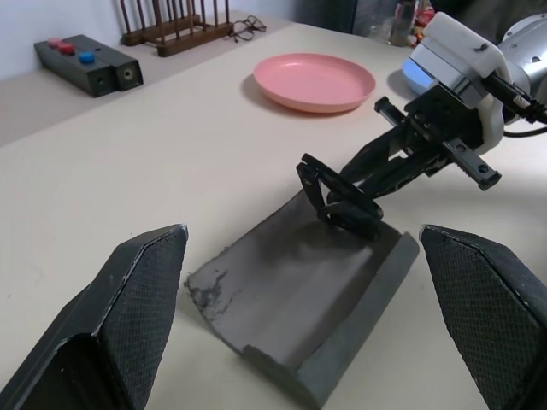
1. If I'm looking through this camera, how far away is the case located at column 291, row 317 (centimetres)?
about 23.4 centimetres
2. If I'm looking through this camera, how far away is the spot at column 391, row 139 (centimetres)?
about 25.5 centimetres
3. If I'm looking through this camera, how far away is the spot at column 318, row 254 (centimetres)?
about 27.6 centimetres
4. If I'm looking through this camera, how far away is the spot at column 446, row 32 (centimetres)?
about 19.6 centimetres
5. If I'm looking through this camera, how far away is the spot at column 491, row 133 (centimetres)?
about 22.9 centimetres
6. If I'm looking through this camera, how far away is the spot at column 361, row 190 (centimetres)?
about 25.9 centimetres
